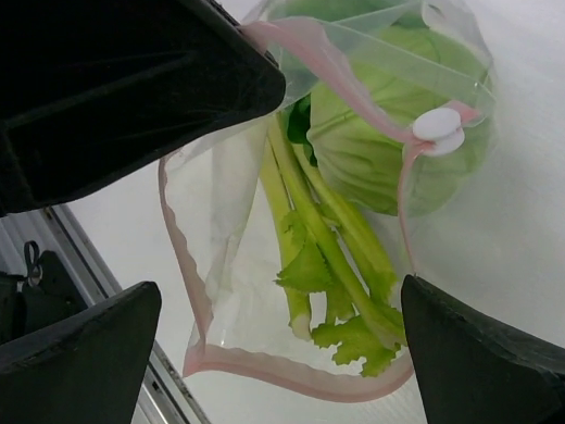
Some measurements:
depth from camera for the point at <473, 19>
about 324 mm
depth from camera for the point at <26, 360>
about 80 mm
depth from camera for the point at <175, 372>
about 399 mm
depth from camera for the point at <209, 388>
about 376 mm
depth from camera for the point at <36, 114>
about 86 mm
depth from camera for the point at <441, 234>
about 303 mm
